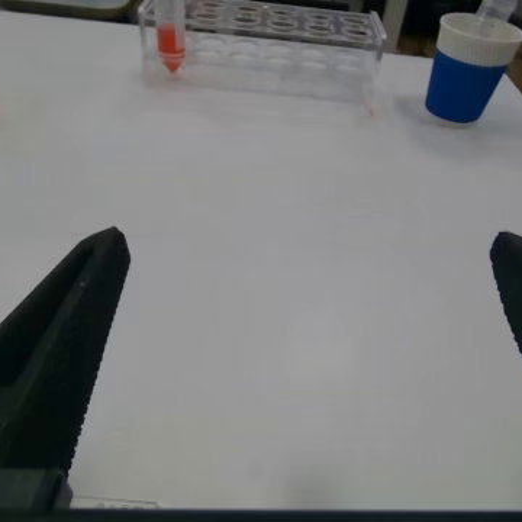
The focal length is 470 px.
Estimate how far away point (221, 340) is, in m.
0.269
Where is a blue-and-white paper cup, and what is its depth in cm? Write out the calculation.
Location: (473, 58)
Edges: (460, 122), (481, 34)
Size in the image = sqrt((481 - 460)^2 + (122 - 34)^2) = 90 px
Physical size ≈ 8.5 cm
Distance = focal length * physical size / size in the image = 470 * 8.5 / 90 = 44.4 cm
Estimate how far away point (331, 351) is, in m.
0.270
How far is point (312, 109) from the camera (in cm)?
48.7
